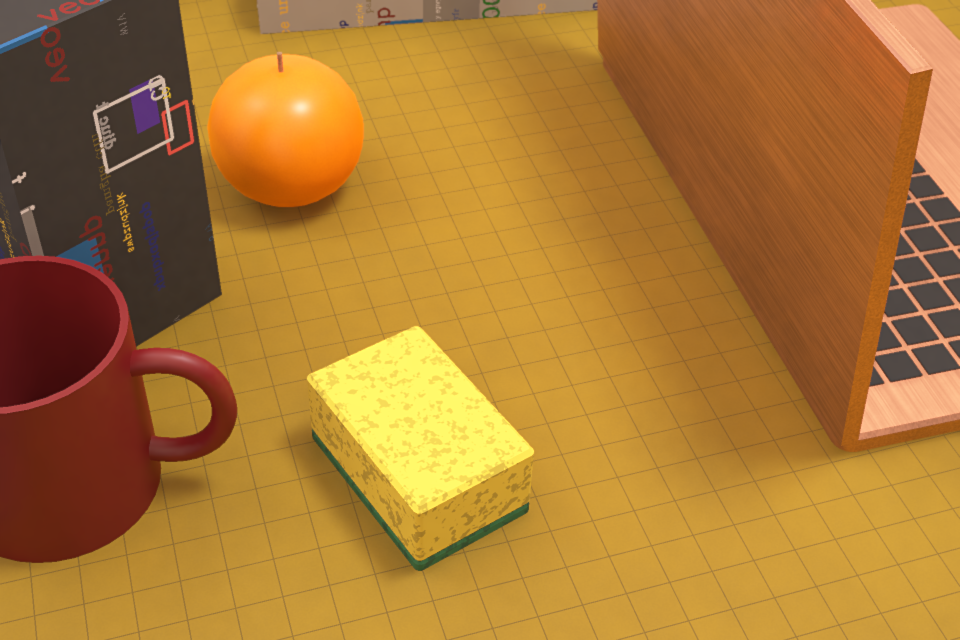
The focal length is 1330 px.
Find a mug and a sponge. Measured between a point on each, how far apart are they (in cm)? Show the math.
Mug: pixel (88, 429), depth: about 48.7 cm
Sponge: pixel (420, 446), depth: about 52.0 cm
Gap across the image: about 12.1 cm
Depth gap = 52.0 - 48.7 = 3.3 cm
Distance = sqrt(gap across the image^2 + depth gap^2) = sqrt(12.1^2 + 3.3^2) = 12.5 cm
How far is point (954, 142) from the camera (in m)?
0.721
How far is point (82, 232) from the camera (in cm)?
54.9
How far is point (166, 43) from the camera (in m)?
0.530
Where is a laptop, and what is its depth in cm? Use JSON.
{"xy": [817, 186], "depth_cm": 52.4}
